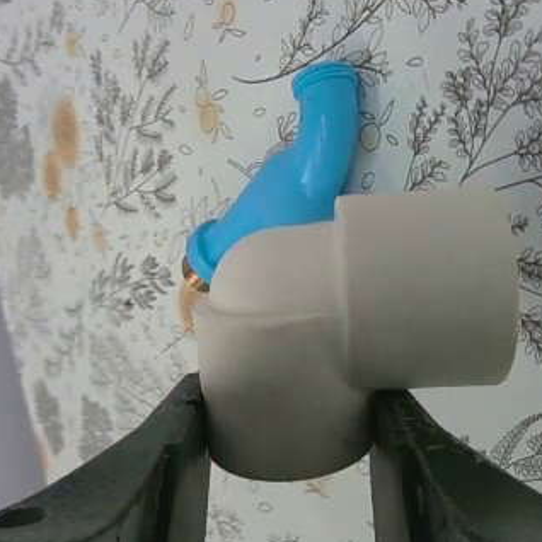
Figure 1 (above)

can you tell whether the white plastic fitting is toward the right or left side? right
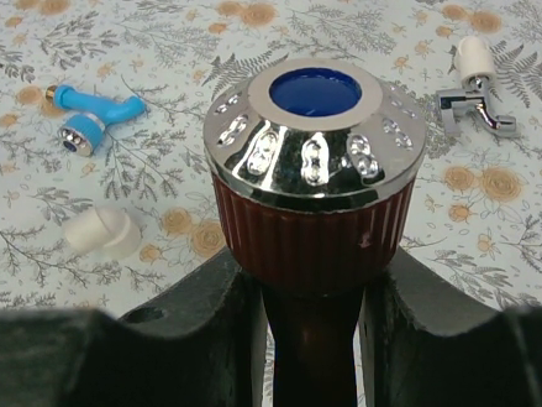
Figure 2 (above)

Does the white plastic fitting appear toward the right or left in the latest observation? left
